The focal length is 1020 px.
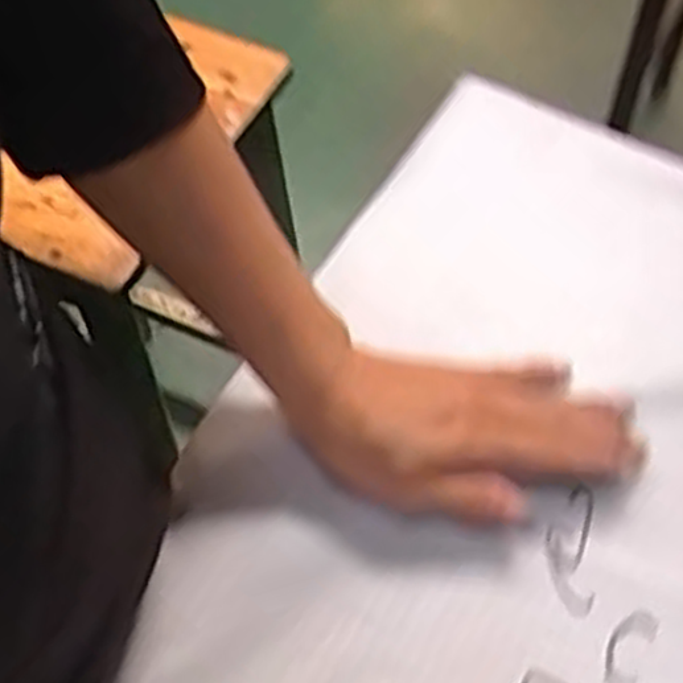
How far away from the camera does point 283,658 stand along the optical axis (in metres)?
0.430

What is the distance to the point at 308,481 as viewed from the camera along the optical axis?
47.1 cm

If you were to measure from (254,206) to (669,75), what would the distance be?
1397 millimetres

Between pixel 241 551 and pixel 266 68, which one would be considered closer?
pixel 241 551

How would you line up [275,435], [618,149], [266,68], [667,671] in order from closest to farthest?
[667,671], [275,435], [618,149], [266,68]

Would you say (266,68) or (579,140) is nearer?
(579,140)

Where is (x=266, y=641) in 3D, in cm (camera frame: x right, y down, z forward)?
(-3.2, 12.9, 43.3)

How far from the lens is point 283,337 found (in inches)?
17.43

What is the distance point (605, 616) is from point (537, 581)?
0.033 m

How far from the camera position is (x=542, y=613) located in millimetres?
444

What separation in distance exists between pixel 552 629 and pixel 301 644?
0.110 meters

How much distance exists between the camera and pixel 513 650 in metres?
0.432

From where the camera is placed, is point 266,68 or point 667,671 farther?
point 266,68

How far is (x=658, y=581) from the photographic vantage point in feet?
1.469

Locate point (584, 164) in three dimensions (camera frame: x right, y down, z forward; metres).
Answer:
(0.141, -0.103, 0.592)

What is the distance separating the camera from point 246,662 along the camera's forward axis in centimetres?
42.9

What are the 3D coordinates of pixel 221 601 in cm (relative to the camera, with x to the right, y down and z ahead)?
(-5.2, 11.3, 43.9)

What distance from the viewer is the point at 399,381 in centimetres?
45.4

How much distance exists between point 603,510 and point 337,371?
0.466ft

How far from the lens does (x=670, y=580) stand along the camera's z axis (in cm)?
44.8

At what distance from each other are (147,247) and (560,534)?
0.737 ft

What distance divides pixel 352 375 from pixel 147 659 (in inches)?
5.83

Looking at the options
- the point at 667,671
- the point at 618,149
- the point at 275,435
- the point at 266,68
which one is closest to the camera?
the point at 667,671
